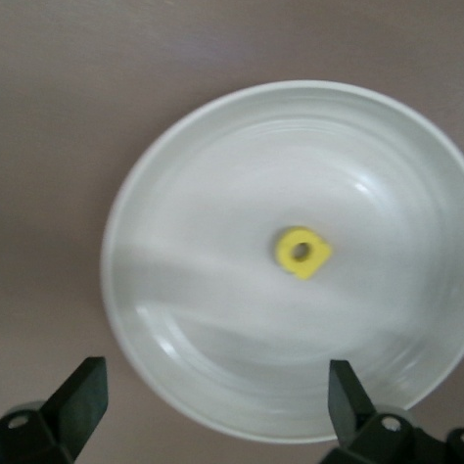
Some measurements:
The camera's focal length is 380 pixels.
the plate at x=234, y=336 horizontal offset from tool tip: Right by 0.4 cm
